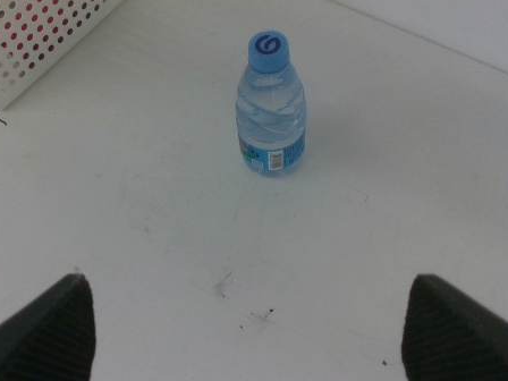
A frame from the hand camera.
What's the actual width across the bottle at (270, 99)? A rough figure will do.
6 centimeters.
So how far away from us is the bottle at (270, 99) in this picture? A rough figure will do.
42 centimeters.
